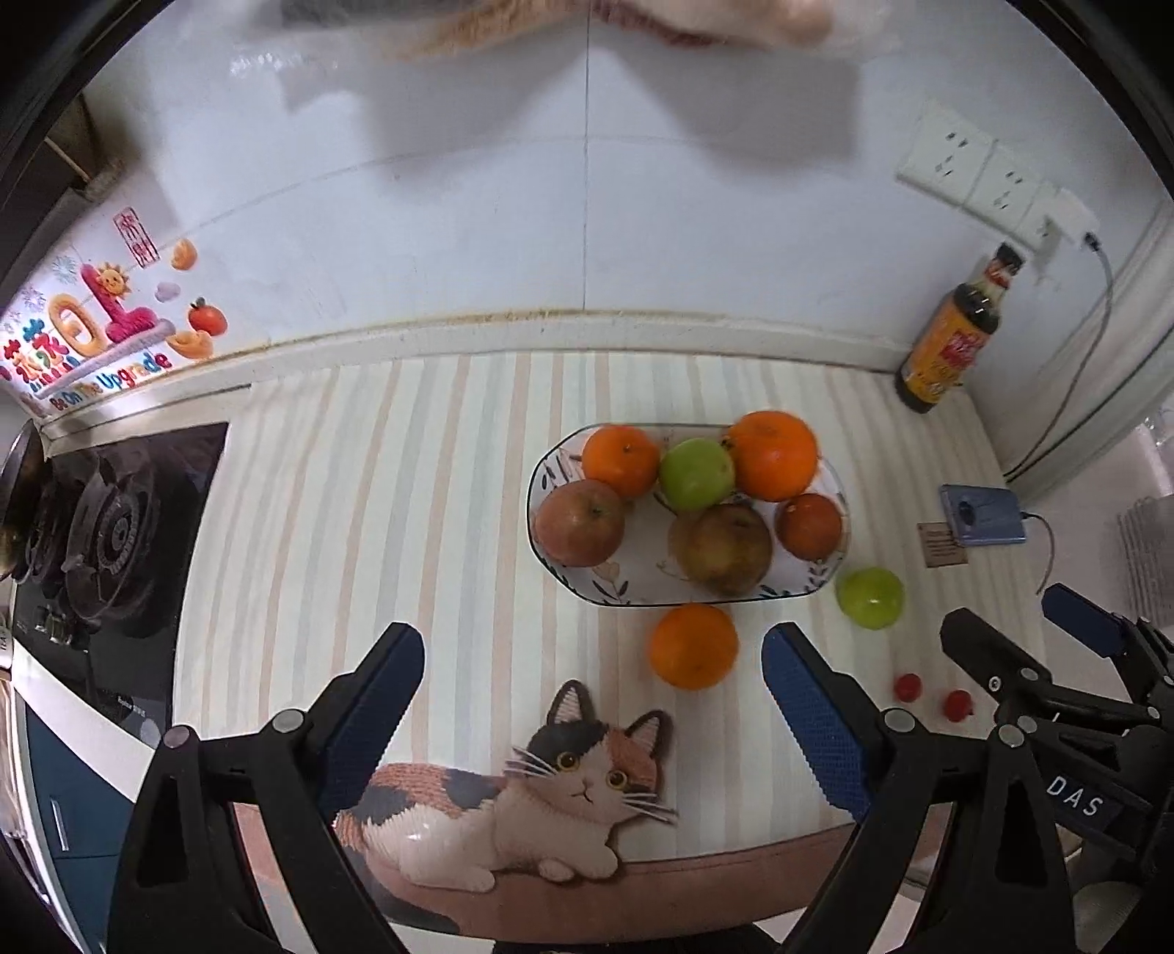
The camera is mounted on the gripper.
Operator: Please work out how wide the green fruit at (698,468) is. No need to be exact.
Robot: about 6 cm
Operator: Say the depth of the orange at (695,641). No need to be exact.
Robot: about 29 cm
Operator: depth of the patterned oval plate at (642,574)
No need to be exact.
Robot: about 35 cm
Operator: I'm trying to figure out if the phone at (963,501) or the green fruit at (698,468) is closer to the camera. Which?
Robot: the green fruit
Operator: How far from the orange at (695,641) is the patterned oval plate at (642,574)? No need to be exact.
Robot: about 8 cm
